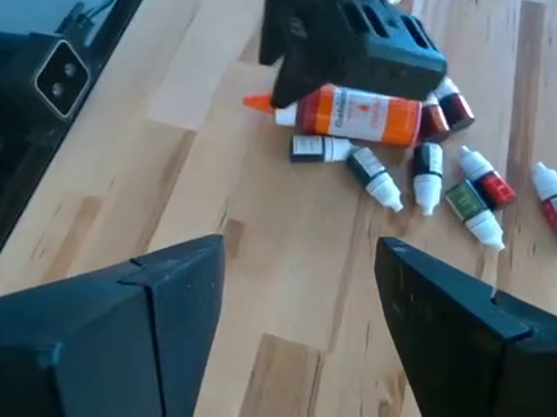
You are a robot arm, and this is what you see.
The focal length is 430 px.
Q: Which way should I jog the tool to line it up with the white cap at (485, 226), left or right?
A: right
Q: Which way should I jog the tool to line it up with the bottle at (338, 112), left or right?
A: right
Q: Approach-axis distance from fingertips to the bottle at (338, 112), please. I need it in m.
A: about 0.187 m
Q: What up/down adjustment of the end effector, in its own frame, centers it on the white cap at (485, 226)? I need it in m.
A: 0.065 m down
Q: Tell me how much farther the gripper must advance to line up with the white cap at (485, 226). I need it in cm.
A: about 14.5 cm
